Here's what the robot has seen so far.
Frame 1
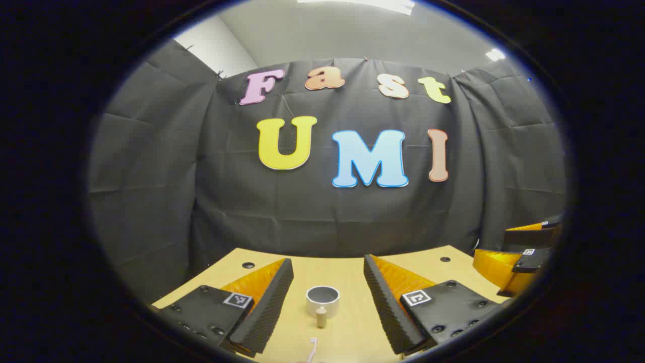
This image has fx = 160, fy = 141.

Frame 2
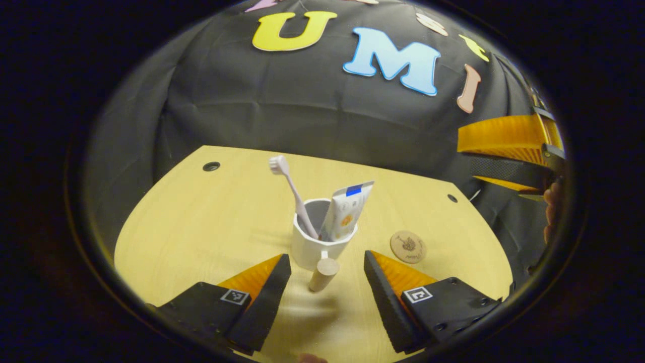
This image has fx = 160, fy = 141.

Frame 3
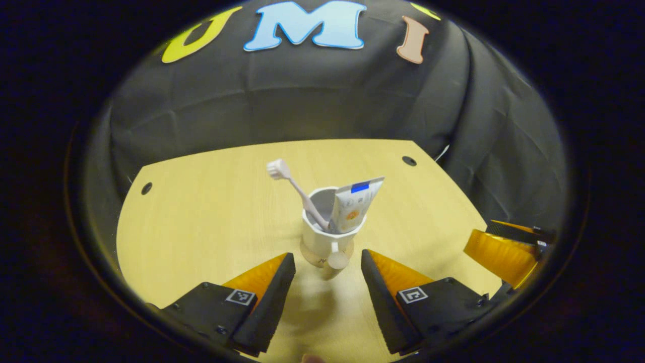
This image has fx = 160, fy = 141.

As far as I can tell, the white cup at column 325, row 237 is 17.3 cm from the camera.
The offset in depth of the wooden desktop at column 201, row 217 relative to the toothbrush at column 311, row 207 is 9.5 cm.
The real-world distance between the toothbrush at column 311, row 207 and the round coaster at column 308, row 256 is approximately 12.4 cm.
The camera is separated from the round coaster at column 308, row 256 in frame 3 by 24.6 cm.
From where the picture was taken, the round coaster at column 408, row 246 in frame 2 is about 30.5 cm away.
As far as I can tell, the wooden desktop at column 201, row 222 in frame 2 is 26.3 cm from the camera.
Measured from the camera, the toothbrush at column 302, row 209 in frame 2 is 19.1 cm away.
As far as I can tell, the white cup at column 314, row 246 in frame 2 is 18.8 cm from the camera.
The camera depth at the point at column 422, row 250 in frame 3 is 29.9 cm.
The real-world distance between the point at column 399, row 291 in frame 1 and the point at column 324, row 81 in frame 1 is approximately 78.7 cm.
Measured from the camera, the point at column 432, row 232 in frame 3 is 34.1 cm away.
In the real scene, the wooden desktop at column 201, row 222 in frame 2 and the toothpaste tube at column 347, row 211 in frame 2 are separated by 30.5 cm, point to point.
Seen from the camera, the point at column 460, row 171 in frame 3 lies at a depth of 60.7 cm.
